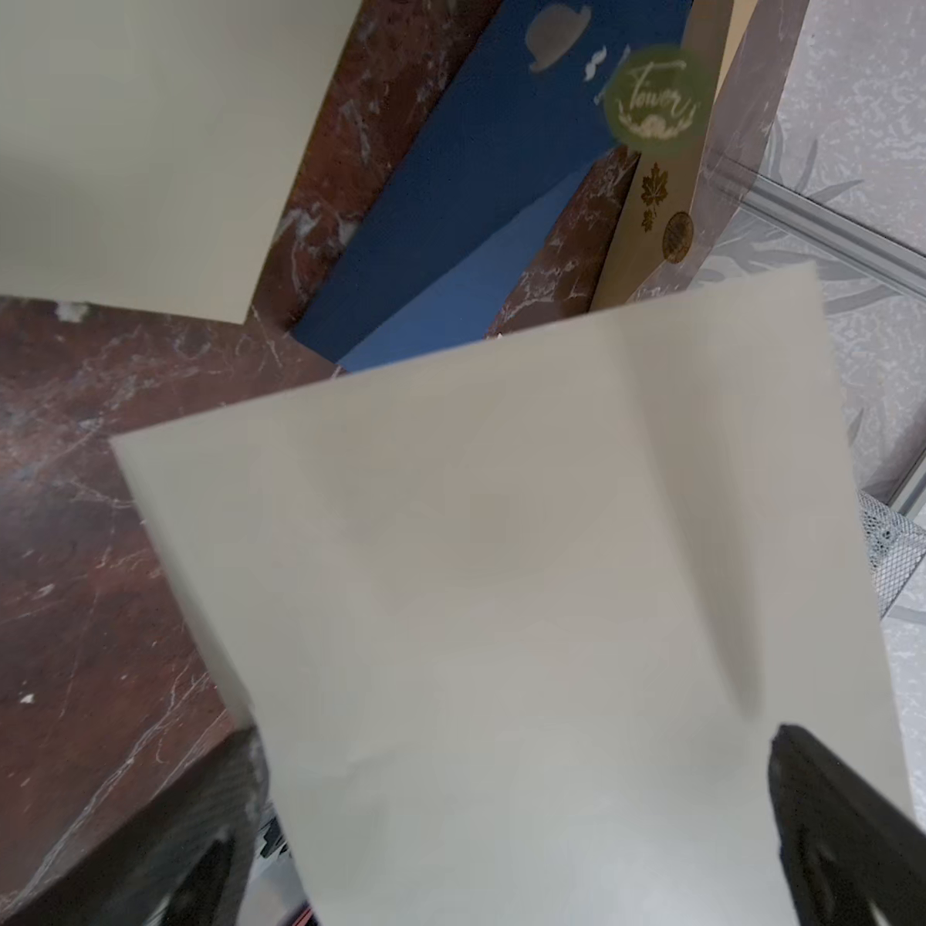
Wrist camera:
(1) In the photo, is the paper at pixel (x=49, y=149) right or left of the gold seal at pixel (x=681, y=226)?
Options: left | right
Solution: left
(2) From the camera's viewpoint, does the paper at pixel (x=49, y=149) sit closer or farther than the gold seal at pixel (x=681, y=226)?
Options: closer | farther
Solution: closer
